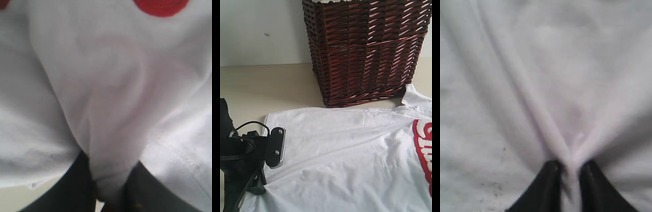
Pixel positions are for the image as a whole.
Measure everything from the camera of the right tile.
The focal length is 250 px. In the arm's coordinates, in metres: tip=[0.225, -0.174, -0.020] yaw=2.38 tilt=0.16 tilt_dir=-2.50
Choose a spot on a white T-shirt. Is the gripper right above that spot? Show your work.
White T-shirt: at (574, 77)
Going straight down, the gripper lands at: (571, 179)
Offset right in the image ~ 0.001 m
Offset up in the image ~ 0.048 m
Image right, in the arm's axes = (cos(yaw), sin(yaw)) = (cos(2.38), sin(2.38)) = (-0.724, 0.690)
Image up, in the arm's axes = (-sin(yaw), cos(yaw)) = (-0.690, -0.724)
Move = offset right * image right + offset up * image up = 0.001 * (-0.724, 0.690) + 0.048 * (-0.690, -0.724) = (-0.034, -0.034) m
Goal = tip + move = (0.225, -0.174) + (-0.034, -0.034) = (0.191, -0.208) m
Length of the move = sqrt((-0.034)**2 + (-0.034)**2) = 0.048 m
Lined up (within 0.02 m)? 0.048 >= 0.02, so no
